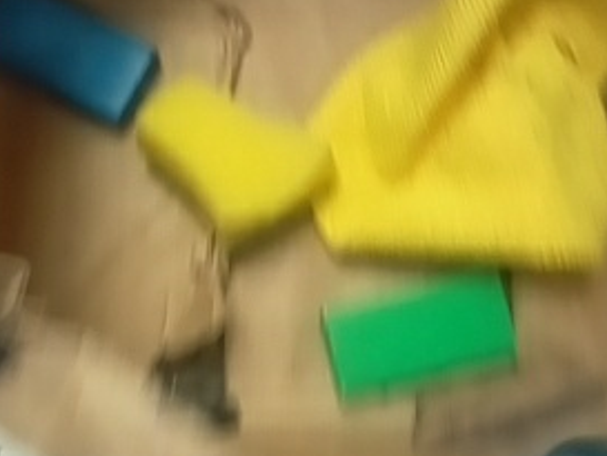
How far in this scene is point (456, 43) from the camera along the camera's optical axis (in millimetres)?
234

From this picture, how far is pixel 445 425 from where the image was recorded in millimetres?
243

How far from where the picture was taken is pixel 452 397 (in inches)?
9.70

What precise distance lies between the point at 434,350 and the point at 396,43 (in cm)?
10.5

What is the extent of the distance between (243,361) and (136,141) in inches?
3.43

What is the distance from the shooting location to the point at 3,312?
0.13 metres

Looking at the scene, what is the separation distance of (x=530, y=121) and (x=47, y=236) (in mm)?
167

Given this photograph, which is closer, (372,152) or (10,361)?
(10,361)

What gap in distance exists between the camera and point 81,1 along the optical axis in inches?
10.56

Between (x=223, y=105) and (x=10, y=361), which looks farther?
(x=223, y=105)

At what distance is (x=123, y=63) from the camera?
0.25 meters

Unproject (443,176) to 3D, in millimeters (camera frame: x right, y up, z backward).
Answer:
(45, 17, -243)

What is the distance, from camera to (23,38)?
0.826 feet

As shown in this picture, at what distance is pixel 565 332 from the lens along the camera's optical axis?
255 millimetres

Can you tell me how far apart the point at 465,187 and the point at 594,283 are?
2.36 inches

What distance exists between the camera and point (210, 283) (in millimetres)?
239

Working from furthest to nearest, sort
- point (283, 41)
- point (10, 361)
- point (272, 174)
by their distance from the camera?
point (283, 41)
point (272, 174)
point (10, 361)

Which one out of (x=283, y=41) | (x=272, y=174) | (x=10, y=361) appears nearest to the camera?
(x=10, y=361)

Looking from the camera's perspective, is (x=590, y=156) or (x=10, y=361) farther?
(x=590, y=156)

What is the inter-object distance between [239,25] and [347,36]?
4.0 centimetres

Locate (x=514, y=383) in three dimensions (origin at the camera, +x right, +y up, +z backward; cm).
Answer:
(7.0, -5.1, -24.7)

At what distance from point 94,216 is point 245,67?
78mm

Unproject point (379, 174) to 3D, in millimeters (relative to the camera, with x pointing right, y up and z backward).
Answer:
(26, 19, -259)
